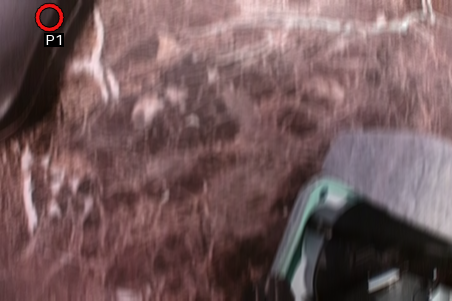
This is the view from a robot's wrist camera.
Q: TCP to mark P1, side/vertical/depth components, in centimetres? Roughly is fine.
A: 10 centimetres left / 10 centimetres up / 5 centimetres forward.
